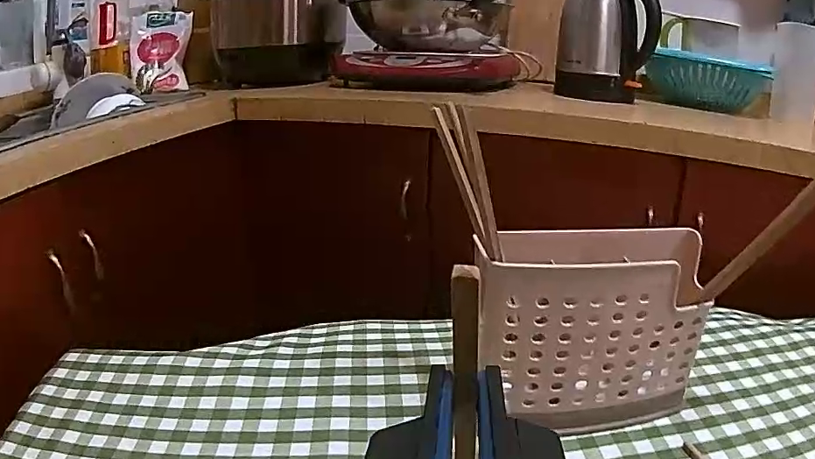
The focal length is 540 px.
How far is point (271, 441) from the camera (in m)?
0.37
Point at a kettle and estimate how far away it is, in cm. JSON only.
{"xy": [604, 46], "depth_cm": 85.2}
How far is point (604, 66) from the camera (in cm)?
86.1
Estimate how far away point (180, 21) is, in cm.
95.8
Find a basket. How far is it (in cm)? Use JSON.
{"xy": [589, 319], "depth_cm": 36.2}
